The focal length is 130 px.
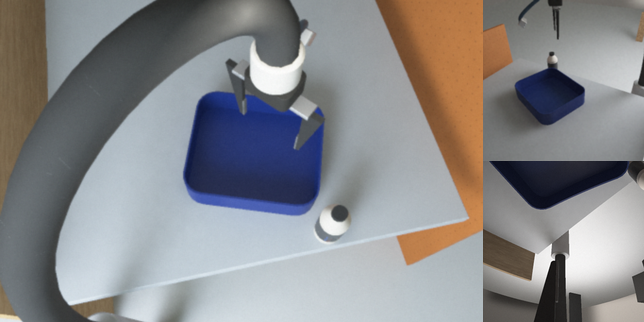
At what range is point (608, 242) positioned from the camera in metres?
1.595

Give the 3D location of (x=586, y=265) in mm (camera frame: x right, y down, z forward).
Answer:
(376, 399, 2084)

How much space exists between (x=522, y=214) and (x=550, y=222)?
0.109 metres

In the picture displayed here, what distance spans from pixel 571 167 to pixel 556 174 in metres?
0.046

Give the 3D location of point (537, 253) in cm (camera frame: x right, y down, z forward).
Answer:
(-13.0, 6.2, 65.0)

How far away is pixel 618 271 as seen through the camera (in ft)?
7.487

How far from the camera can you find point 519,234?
21.04 inches

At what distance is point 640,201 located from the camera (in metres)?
1.085

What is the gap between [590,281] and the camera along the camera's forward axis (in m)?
2.645

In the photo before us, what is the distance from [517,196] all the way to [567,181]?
0.550 feet

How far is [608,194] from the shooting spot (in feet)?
1.248

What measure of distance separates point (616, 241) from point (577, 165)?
1445 millimetres

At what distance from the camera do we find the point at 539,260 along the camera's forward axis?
1.960m

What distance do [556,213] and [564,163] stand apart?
0.184 metres

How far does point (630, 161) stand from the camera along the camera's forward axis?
0.282 meters

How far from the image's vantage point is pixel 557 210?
43.8cm

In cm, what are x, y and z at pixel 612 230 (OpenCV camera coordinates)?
(56.2, -13.1, 142.2)

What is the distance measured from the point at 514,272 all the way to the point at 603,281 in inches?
97.65
